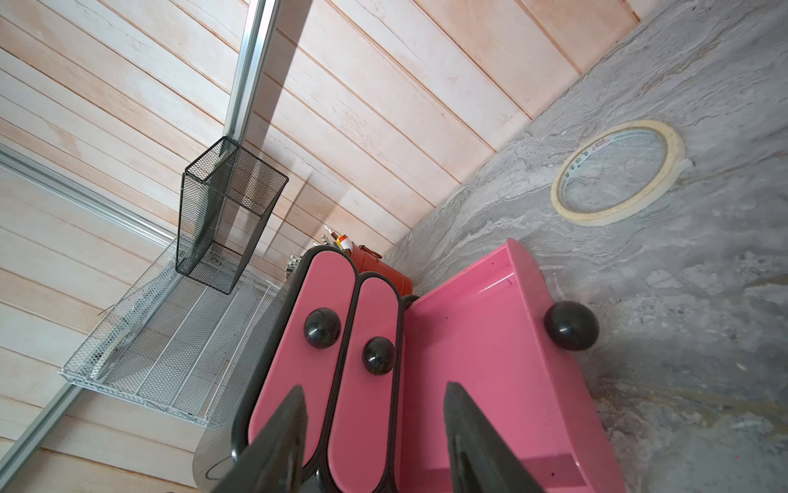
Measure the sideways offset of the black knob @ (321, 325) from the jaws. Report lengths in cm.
Just about 4.7 cm to the left.
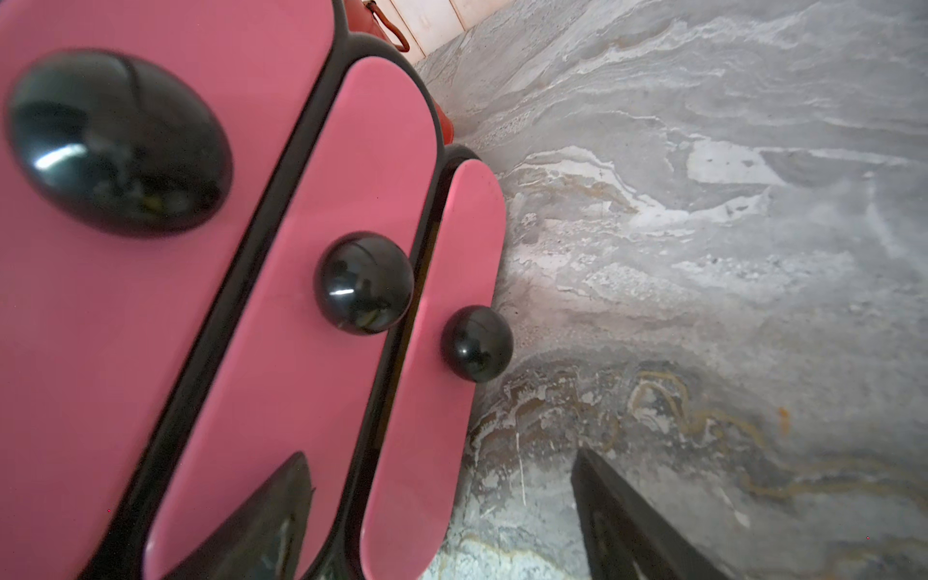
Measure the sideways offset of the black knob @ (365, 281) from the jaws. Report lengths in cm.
Just about 2.4 cm to the left.
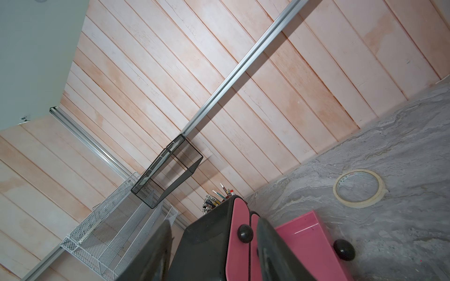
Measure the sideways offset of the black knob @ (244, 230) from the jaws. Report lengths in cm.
Just about 5.4 cm to the right.
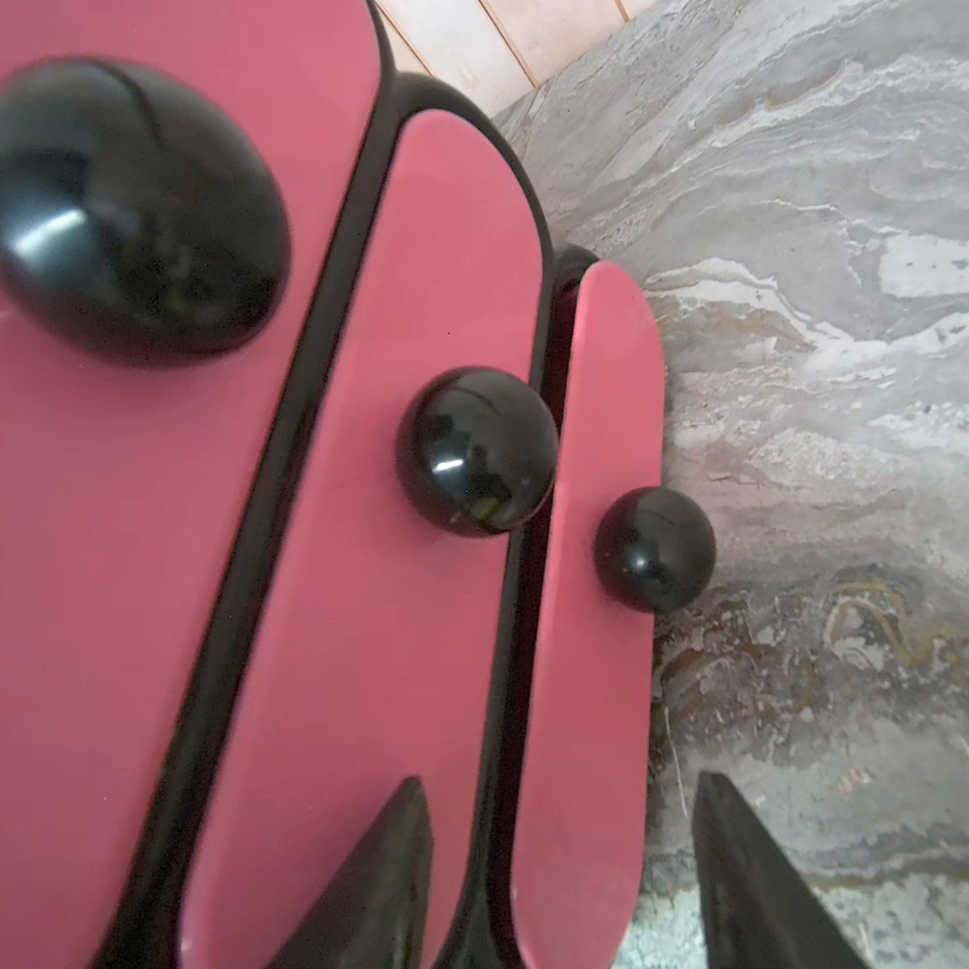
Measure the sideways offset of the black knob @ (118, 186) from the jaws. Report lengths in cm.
Just about 5.2 cm to the left.
